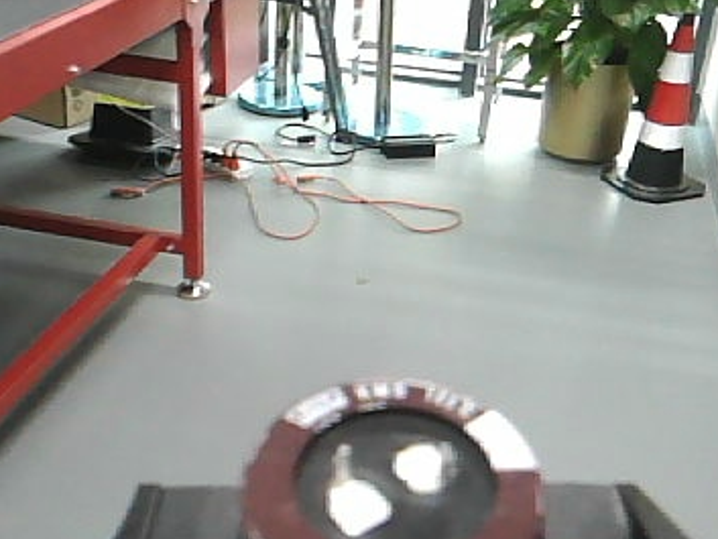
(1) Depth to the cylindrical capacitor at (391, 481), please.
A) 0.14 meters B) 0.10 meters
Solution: B
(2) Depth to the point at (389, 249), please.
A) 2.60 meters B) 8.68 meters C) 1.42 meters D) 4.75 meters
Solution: A
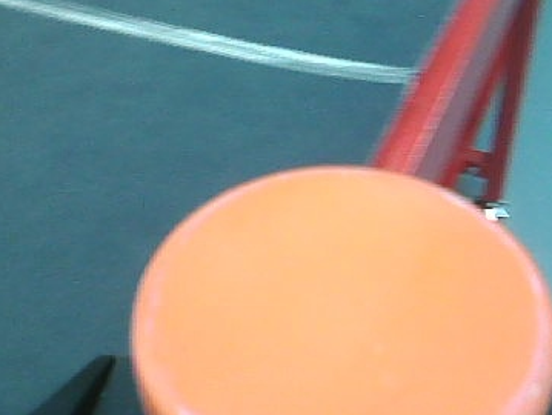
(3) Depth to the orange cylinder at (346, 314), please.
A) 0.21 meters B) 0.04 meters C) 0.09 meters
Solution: C
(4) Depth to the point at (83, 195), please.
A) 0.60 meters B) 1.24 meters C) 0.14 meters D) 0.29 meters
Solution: A
